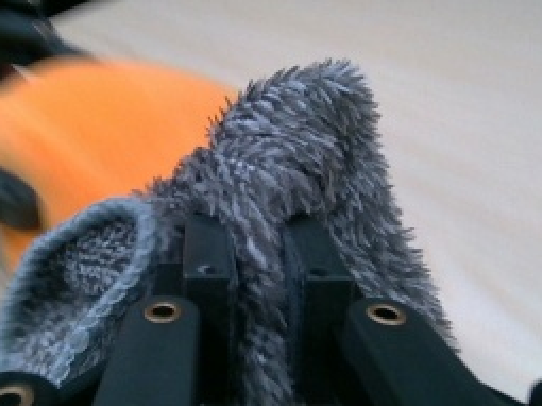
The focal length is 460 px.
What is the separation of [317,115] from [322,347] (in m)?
0.048

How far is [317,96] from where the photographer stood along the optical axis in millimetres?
99

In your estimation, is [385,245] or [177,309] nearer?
[177,309]

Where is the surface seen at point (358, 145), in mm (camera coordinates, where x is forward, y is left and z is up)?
(107, -19, 13)

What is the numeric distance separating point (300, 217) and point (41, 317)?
0.197ft

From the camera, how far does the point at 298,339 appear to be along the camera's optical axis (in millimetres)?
76

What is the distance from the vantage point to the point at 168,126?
0.119 meters

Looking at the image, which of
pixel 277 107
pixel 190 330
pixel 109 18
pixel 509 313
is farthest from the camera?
pixel 109 18

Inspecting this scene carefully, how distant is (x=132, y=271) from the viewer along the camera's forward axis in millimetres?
89

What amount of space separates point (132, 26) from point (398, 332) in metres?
0.498

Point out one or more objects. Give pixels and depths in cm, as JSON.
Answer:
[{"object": "orange plush", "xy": [92, 130], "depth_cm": 11.8}, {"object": "cloth", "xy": [305, 141], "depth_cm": 9.8}]

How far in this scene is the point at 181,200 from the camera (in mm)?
95

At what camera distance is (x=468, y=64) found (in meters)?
0.361

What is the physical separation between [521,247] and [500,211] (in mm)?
24

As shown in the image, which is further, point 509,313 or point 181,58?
point 181,58

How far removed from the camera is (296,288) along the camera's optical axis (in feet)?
0.253

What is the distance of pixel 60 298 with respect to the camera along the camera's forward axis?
0.098m

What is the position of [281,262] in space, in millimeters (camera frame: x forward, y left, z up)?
(85, -2, -11)
